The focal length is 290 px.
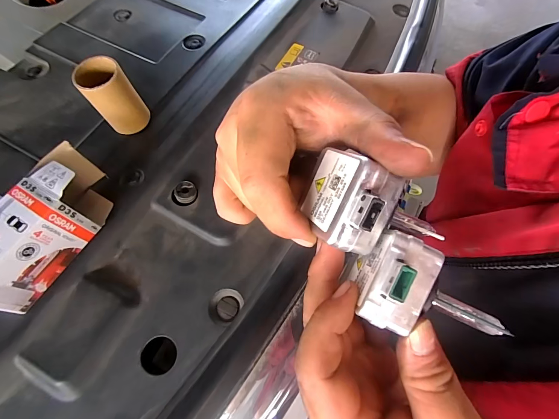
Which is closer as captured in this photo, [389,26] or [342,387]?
[342,387]

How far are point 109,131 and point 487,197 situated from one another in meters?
0.37

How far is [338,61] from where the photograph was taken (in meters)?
0.41

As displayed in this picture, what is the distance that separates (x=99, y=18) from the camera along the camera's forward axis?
40.4 cm

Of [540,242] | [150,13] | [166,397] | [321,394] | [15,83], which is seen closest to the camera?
[321,394]

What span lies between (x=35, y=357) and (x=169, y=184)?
7.21 inches

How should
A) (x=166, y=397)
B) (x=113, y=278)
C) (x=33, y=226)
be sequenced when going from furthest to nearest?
(x=113, y=278) → (x=166, y=397) → (x=33, y=226)

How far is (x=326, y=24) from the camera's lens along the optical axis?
0.43 metres

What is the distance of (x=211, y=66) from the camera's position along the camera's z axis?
0.37 m

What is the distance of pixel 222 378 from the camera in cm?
24.1

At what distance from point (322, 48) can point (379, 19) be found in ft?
0.41

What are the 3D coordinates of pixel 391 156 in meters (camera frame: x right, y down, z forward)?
(0.045, -0.021, 0.117)

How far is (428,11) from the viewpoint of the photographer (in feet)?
1.44

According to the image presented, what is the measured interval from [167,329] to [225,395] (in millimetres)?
76

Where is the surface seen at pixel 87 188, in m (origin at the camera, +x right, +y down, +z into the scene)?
(-0.192, -0.021, 0.292)

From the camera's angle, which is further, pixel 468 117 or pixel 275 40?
pixel 275 40

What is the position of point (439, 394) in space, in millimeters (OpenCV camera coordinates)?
(67, 77, 122)

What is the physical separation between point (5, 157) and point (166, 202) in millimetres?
180

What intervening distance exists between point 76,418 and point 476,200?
1.206 feet

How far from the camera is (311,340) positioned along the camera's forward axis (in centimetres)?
12.7

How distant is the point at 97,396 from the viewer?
240 millimetres

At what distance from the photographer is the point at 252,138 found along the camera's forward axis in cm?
13.2

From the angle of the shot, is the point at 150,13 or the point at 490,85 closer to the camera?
the point at 490,85
